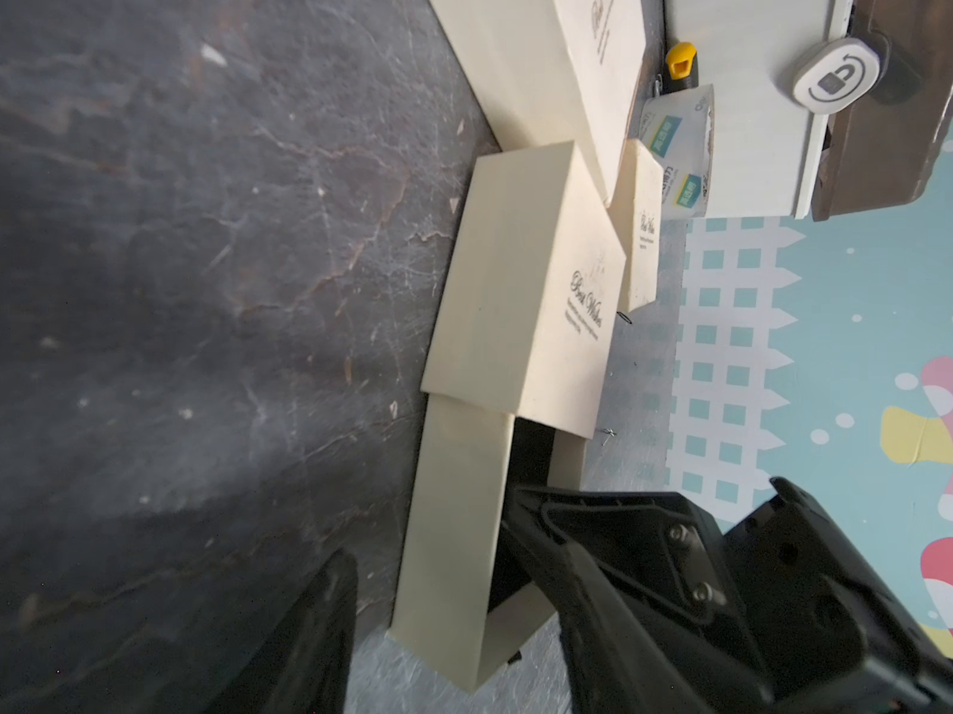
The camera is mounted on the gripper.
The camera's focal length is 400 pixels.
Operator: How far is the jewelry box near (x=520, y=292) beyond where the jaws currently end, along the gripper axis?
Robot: The jewelry box near (x=520, y=292) is 2.1 in ahead.
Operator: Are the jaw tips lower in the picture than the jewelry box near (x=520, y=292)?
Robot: Yes.
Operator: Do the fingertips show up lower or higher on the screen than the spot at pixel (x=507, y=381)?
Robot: In the image, the fingertips appear lower than the spot at pixel (x=507, y=381).
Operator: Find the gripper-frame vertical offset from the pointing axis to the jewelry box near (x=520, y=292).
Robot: Shift 1.8 in up.
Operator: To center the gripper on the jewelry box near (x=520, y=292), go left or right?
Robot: Easy: right.
